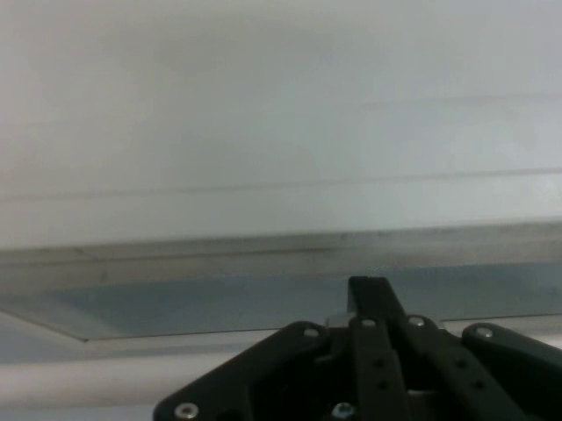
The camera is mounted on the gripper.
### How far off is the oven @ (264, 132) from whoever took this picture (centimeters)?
22.2 cm

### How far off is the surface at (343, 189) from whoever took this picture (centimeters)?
21.3 cm

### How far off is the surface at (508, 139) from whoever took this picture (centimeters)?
21.9 cm

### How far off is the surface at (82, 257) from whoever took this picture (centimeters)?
21.5 cm

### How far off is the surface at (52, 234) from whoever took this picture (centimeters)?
20.8 cm

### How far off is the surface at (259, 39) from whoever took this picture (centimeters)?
23.9 cm

